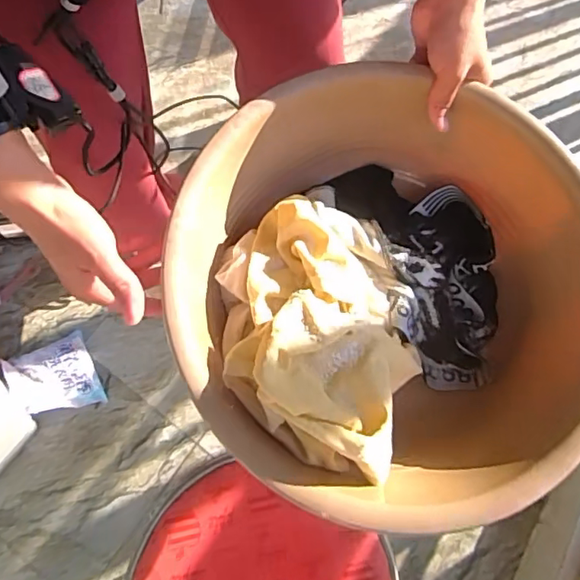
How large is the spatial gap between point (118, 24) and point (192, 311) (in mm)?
406

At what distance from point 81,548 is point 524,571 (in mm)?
743

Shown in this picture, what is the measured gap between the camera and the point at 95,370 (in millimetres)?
1067

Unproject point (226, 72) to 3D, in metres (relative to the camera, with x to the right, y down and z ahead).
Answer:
(-0.170, -0.582, 1.372)

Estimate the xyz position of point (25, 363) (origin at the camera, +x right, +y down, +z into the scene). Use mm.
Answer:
(-485, 125, 1044)

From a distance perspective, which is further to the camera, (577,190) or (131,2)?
(131,2)

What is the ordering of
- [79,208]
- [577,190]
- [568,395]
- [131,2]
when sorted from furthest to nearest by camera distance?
[131,2] > [568,395] > [577,190] > [79,208]

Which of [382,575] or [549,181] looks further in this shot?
[382,575]

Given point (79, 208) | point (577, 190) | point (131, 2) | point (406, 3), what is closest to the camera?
point (79, 208)

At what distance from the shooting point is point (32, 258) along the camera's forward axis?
114.3cm

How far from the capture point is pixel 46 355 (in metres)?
1.055

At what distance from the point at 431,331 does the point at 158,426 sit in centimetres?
72.0

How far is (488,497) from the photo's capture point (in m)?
0.402

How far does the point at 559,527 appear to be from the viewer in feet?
3.315

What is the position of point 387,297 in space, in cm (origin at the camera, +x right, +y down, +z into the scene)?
(8.7, 0.4, 49.3)

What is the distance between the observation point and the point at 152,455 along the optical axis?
41.73 inches

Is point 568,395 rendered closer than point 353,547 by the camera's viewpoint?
Yes

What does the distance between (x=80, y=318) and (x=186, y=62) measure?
708mm

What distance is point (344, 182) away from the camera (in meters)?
0.548

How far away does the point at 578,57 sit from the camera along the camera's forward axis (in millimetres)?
1478

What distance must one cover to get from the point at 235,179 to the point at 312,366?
18.1 centimetres

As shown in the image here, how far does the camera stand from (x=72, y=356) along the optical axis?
1.059 metres

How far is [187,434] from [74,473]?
203 mm
